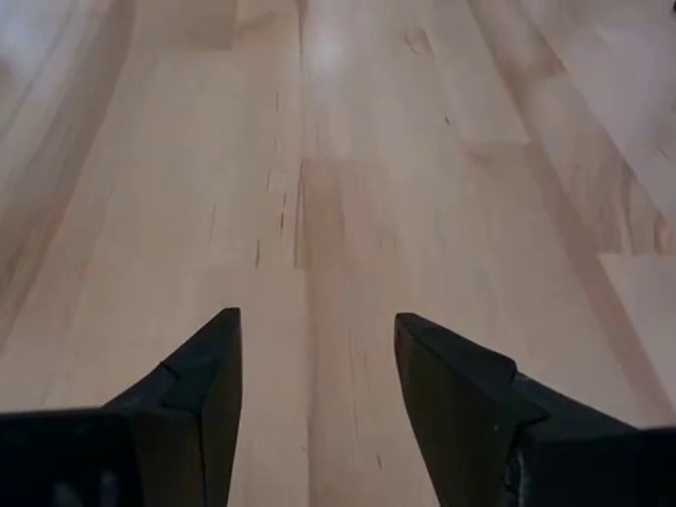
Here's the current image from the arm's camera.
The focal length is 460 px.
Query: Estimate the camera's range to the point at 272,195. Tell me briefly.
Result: It's roughly 0.219 m from the lens.
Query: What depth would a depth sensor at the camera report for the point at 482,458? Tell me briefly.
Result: Depth: 0.073 m.
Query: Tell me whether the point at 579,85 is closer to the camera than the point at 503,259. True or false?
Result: false
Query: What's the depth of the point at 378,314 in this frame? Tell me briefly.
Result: Its depth is about 0.185 m.
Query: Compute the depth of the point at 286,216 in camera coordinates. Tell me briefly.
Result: 0.211 m.
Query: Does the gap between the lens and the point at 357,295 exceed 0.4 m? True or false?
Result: false
